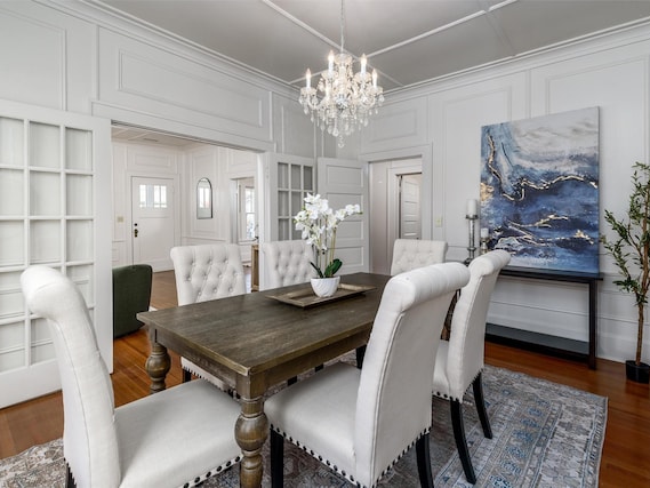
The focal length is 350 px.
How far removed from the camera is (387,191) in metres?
6.69

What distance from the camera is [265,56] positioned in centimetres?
343

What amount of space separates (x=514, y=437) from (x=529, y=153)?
8.56 feet

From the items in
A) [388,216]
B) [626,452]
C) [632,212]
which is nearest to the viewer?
[626,452]

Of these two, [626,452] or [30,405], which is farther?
[30,405]

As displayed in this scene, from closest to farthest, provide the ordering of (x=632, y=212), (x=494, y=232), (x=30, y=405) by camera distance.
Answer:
1. (x=30, y=405)
2. (x=632, y=212)
3. (x=494, y=232)

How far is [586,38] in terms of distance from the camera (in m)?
3.14

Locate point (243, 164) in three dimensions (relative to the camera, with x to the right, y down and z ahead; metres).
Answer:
(-1.60, -1.58, 6.97)

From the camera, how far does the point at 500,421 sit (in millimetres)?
2129

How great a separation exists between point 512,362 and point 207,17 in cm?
376

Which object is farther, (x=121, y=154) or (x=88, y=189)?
(x=121, y=154)

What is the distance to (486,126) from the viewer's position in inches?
147

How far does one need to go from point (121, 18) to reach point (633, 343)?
16.4 feet

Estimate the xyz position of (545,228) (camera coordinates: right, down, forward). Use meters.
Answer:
(2.08, -0.15, 3.37)

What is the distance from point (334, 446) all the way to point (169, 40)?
3380mm

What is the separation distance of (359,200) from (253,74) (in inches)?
77.0

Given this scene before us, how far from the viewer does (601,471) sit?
172 centimetres

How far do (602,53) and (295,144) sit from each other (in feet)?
10.2

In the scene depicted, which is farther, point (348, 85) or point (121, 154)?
point (121, 154)

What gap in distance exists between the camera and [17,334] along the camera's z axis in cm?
235

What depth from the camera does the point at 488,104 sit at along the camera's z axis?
3763 mm

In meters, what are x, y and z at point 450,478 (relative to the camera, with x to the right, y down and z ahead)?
(0.58, 1.09, 1.65)

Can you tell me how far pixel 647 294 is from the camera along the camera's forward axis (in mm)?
3033
